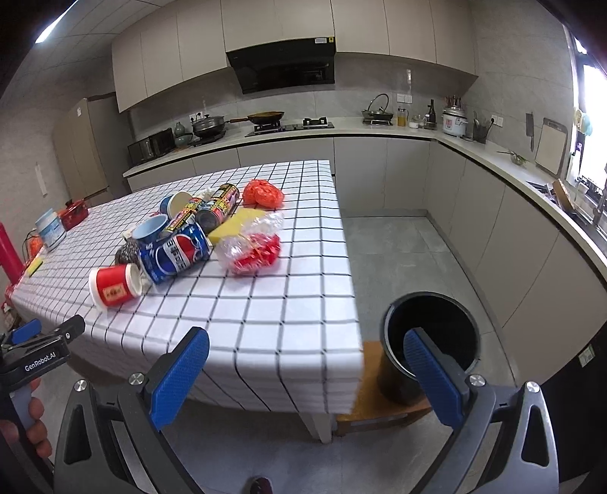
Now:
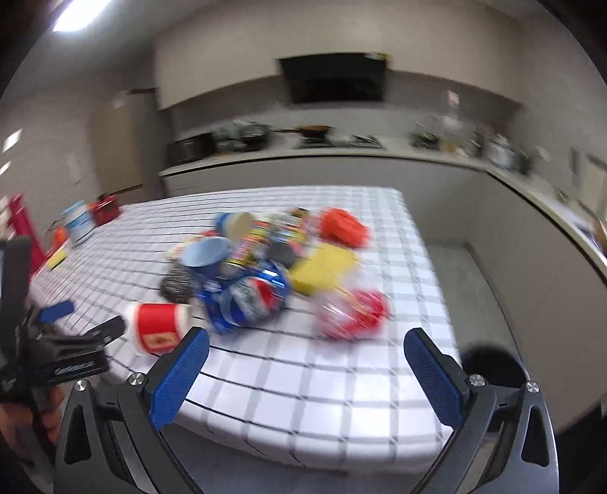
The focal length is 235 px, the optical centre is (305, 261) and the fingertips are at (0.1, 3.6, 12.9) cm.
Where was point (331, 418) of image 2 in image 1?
[229, 334]
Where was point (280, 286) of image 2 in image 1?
[198, 240]
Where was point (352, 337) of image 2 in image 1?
[254, 273]
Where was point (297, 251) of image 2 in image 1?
[219, 216]
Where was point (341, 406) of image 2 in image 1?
[238, 324]
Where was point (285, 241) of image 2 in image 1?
[208, 209]
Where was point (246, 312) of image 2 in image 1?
[173, 261]
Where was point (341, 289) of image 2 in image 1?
[241, 235]
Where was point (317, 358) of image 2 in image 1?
[226, 291]
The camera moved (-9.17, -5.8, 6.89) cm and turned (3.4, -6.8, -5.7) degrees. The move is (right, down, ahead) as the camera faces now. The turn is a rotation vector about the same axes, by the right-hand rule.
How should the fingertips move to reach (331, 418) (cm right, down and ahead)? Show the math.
Match in image 1: (229, 334)
Lens distortion: too large to triangulate
Estimated depth ≈ 18.6 cm
Right of the camera ≈ 2.4 cm
Down from the camera ≈ 14.9 cm
From the fingertips = (right, down, depth) − fingertips = (2.4, 14.9, 18.6) − (0.1, 3.6, 12.9) = (2.3, 11.3, 5.7) cm
Between the fingers? no
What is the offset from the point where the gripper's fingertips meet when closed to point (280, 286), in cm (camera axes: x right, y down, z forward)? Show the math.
Match in image 1: (198, 240)
Lens distortion: too large to triangulate
Estimated depth ≈ 28.0 cm
Right of the camera = (x − centre x) × depth ÷ focal length = (280 − 305) × 28.0 ÷ 235 = -3.0 cm
Down from the camera = (y − centre y) × depth ÷ focal length = (286 − 261) × 28.0 ÷ 235 = 3.0 cm
From the fingertips = (right, down, depth) − fingertips = (-3.0, 3.0, 28.0) − (0.1, 3.6, 12.9) = (-3.1, -0.6, 15.1) cm
Between the fingers? no
